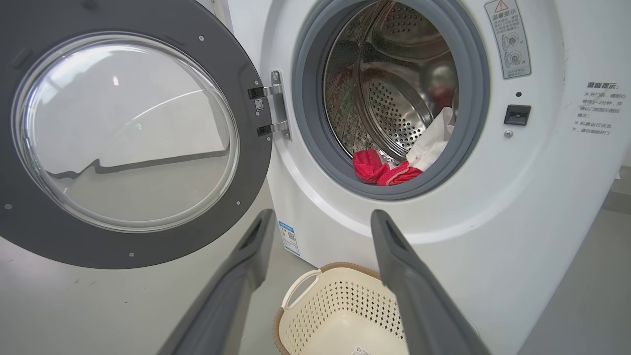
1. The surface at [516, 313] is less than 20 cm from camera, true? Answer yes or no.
no
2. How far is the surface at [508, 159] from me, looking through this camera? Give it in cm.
28.7 cm
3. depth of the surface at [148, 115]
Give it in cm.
37.9 cm
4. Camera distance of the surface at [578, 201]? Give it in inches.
9.6 in
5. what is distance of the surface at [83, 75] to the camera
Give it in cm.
31.1 cm
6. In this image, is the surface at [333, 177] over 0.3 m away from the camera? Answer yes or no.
yes
